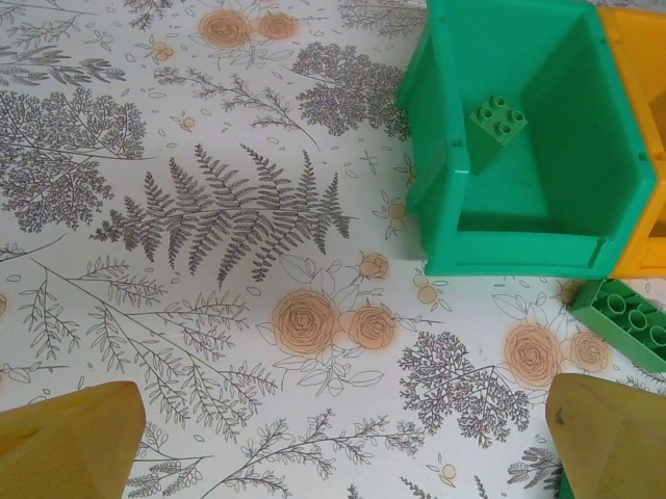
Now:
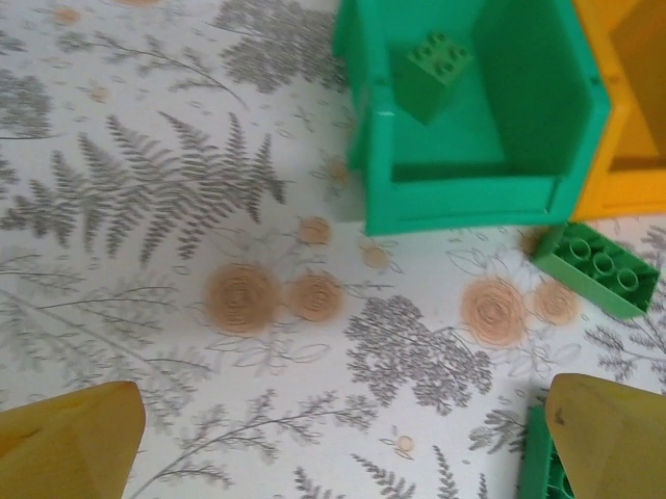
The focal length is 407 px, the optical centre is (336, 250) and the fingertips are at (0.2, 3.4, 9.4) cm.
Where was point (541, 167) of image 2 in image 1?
[586, 227]
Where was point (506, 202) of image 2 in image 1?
[553, 256]
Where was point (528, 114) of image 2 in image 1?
[574, 178]
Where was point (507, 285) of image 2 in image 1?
[545, 331]
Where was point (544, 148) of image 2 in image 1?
[589, 209]
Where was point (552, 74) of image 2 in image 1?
[601, 145]
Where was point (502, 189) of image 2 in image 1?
[551, 245]
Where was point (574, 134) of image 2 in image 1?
[621, 202]
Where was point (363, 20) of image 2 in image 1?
[443, 87]
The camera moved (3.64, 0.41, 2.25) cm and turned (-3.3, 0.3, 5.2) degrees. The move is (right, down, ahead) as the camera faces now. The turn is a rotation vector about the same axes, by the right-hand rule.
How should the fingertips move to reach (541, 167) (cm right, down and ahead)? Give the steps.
Same point in image 1: (586, 227)
Lens distortion: small
Corrected for the turn = (586, 227) rotated by (3.3, -0.3, -5.2) degrees = (581, 181)
Disparity in x = 581 - 541 = 40 px
Pixels from centre = 581 - 336 = 245 px
Depth = (focal length * move right - pixels from centre * move ahead) / disparity = (407 * 3.64 - 245 * 2.25) / 40 = (1481.48 - 551.25) / 40 = 930.23 / 40 = 23.3 cm
Right of the camera = (x - centre x) * depth / focal length = (541 - 336) * 23.3 / 407 = 11.7 cm
Down from the camera = (y - centre y) * depth / focal length = (167 - 250) * 23.3 / 407 = -4.8 cm
From the fingertips = (right, down, depth) - fingertips = (11.7, -4.8, 23.3) - (0.2, 3.4, 9.4) = (11.5, -8.2, 13.9) cm
Would the fingertips close on that exact spot? no
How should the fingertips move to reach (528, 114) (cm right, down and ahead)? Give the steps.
Same point in image 1: (574, 178)
Lens distortion: small
Corrected for the turn = (574, 178) rotated by (3.3, -0.3, -5.2) degrees = (566, 132)
Disparity in x = 566 - 528 = 38 px
Pixels from centre = 566 - 336 = 230 px
Depth = (focal length * move right - pixels from centre * move ahead) / disparity = (407 * 3.64 - 230 * 2.25) / 38 = (1481.48 - 517.5) / 38 = 963.98 / 38 = 25.4 cm
Right of the camera = (x - centre x) * depth / focal length = (528 - 336) * 25.4 / 407 = 12.0 cm
Down from the camera = (y - centre y) * depth / focal length = (114 - 250) * 25.4 / 407 = -8.5 cm
From the fingertips = (right, down, depth) - fingertips = (12.0, -8.5, 25.4) - (0.2, 3.4, 9.4) = (11.8, -11.9, 16.0) cm
Would the fingertips close on that exact spot? no
